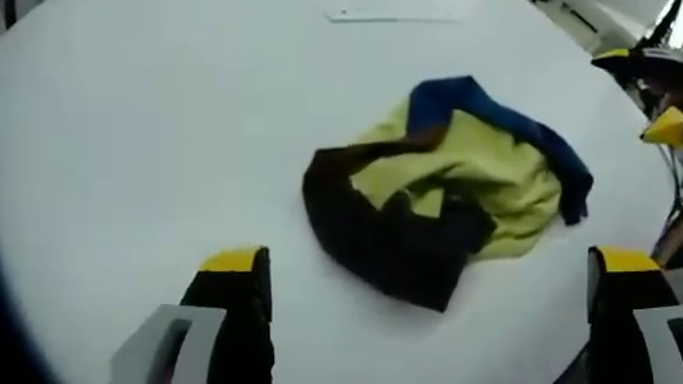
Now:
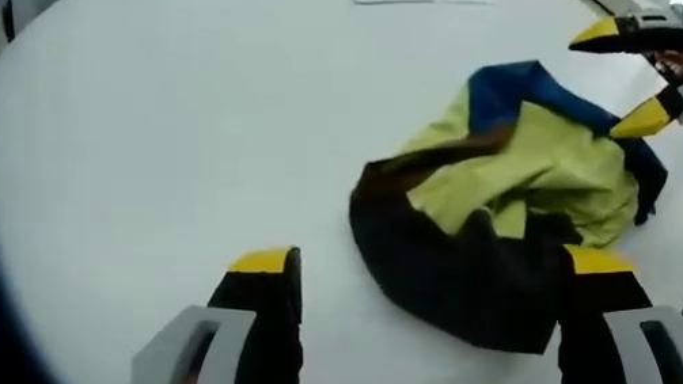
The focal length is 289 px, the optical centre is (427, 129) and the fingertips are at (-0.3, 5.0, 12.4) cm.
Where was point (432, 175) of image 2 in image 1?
[371, 164]
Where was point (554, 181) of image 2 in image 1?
[466, 173]
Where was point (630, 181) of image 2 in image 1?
[548, 180]
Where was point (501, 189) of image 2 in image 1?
[419, 176]
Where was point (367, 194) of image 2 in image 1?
[317, 174]
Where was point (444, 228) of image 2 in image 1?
[375, 205]
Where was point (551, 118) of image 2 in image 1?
[478, 124]
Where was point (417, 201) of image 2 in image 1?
[357, 183]
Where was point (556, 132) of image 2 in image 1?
[480, 136]
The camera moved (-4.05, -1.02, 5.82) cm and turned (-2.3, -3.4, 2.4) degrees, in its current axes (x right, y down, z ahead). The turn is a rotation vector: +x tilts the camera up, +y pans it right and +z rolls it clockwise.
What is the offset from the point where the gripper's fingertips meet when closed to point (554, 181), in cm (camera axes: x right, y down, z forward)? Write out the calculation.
Same point in image 1: (466, 173)
Lens distortion: too large to triangulate
Depth by eye ≈ 18.8 cm
Right of the camera ≈ 9.0 cm
Down from the camera ≈ 3.7 cm
From the fingertips = (right, down, depth) - fingertips = (9.0, 3.7, 18.8) - (-0.3, 5.0, 12.4) = (9.3, -1.3, 6.4) cm
Between the fingers? no
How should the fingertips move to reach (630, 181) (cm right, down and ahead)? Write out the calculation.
Same point in image 1: (548, 180)
Lens distortion: too large to triangulate
Depth by eye ≈ 21.5 cm
Right of the camera ≈ 18.8 cm
Down from the camera ≈ 4.8 cm
From the fingertips = (right, down, depth) - fingertips = (18.8, 4.8, 21.5) - (-0.3, 5.0, 12.4) = (19.1, -0.2, 9.1) cm
Between the fingers? no
